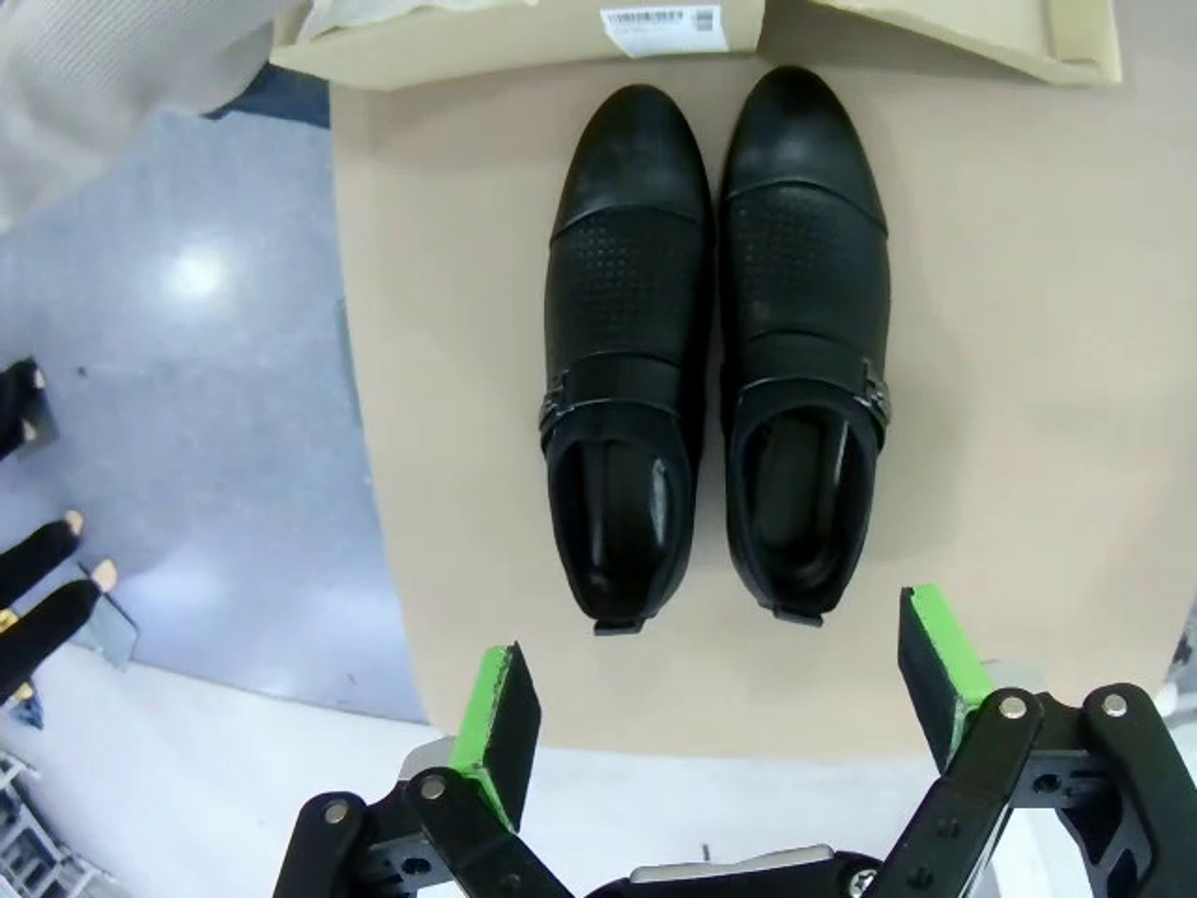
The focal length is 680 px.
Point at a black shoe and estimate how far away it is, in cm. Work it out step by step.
Location: (629, 285)
Endpoints: (547, 356), (704, 361)
Apparent size = √((704 − 547)² + (361 − 356)²) = 157 px
True size ≈ 7.7 cm
Depth = focal length × true size / apparent size = 680 × 7.7 / 157 = 33.4 cm
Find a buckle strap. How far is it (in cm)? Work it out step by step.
Location: (601, 378)
Endpoints: (543, 400), (681, 379)
Apparent size = √((681 − 543)² + (400 − 379)²) = 140 px
True size ≈ 6.6 cm
Depth = focal length × true size / apparent size = 680 × 6.6 / 140 = 32.1 cm
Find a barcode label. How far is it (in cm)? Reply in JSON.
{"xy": [642, 28], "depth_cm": 26.0}
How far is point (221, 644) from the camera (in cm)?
181.9
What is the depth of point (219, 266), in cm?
137.3
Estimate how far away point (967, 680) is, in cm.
9.7
